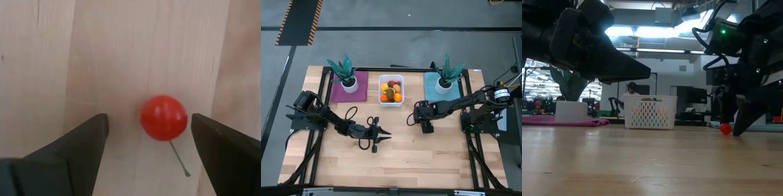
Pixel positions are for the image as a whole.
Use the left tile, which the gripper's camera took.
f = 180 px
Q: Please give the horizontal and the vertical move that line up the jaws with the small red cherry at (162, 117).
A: Approximately 0.008 m right and 0.011 m up.
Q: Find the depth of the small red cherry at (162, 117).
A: Its depth is about 0.094 m.
